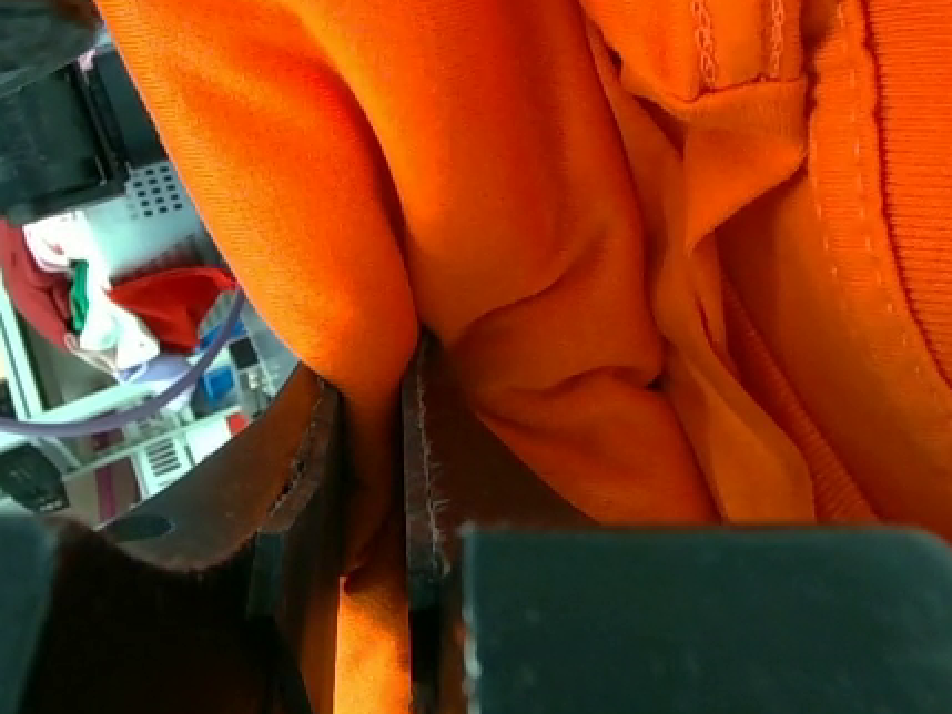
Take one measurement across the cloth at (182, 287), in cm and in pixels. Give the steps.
Actual size ≈ 7.9 cm
Endpoints: (147, 325), (203, 266)
Apparent size = √((203 − 147)² + (325 − 266)²) = 81 px
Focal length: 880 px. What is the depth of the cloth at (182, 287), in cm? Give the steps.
Distance = focal length × actual size ÷ apparent size = 880 × 7.9 ÷ 81 = 85.8 cm
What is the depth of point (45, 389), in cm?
214.9
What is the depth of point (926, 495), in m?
0.106
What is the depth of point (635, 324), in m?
0.137
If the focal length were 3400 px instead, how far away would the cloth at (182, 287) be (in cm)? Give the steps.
Distance = focal length × actual size ÷ apparent size = 3400 × 7.9 ÷ 81 = 331.6 cm
